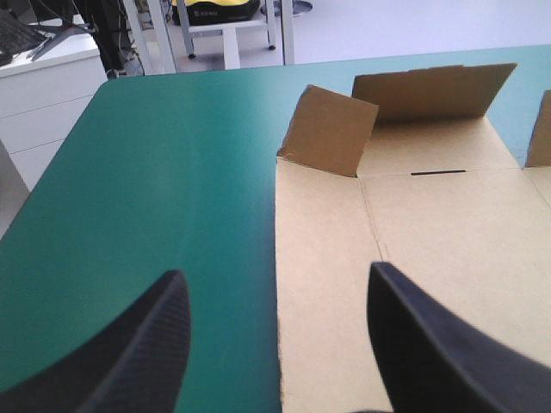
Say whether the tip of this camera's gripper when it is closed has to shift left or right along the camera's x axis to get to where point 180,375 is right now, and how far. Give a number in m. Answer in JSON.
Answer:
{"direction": "left", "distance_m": 0.025}

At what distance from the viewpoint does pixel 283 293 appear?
0.368 m

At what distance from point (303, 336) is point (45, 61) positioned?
4.465 ft

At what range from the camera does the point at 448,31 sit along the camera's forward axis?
249.3 centimetres

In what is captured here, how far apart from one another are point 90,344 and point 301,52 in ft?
8.102

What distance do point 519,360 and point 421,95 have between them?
0.475 meters

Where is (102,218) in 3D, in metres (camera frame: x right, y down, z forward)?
(-0.183, 0.035, 0.462)

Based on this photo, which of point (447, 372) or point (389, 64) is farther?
point (389, 64)

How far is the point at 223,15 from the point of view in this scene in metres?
2.657

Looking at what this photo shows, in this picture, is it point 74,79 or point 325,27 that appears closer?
point 74,79

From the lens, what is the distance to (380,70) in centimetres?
69.3

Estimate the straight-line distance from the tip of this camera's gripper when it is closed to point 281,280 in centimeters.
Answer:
26.4

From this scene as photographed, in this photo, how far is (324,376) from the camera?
0.310 m

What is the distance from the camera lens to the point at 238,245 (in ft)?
1.367

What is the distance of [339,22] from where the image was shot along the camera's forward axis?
2.736m

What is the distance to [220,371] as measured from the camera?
321 mm

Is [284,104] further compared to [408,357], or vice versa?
[284,104]

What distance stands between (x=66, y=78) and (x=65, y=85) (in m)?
0.025

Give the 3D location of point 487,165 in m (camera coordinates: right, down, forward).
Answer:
(0.242, -0.022, 0.483)

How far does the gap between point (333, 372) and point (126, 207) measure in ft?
0.932

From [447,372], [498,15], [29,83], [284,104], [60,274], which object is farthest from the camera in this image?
[498,15]

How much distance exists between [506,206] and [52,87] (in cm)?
141.0

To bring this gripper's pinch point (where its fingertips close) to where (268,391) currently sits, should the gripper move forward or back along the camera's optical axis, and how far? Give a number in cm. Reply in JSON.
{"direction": "forward", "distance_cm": 18.7}

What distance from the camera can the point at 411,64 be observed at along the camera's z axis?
0.699 meters

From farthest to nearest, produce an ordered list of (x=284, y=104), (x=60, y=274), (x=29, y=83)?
1. (x=29, y=83)
2. (x=284, y=104)
3. (x=60, y=274)

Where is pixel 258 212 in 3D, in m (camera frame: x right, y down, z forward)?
(-0.014, 0.029, 0.452)

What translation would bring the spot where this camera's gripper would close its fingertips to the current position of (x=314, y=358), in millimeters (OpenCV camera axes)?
(30, 99, 201)
